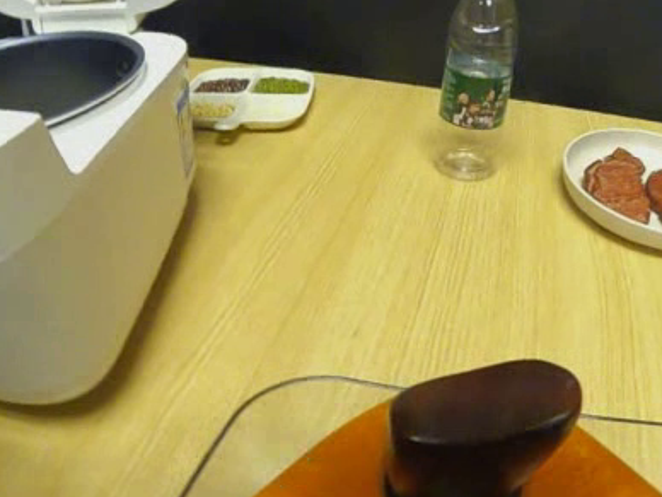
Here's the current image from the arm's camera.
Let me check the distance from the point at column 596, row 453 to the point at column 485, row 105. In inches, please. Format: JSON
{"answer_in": 15.9}
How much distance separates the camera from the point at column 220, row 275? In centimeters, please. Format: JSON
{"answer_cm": 40.4}
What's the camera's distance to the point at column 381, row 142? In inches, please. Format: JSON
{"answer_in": 22.7}
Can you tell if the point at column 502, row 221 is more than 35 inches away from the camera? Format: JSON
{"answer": false}
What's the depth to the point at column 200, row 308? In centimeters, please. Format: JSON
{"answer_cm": 37.6}
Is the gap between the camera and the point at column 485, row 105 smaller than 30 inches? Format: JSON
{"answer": true}
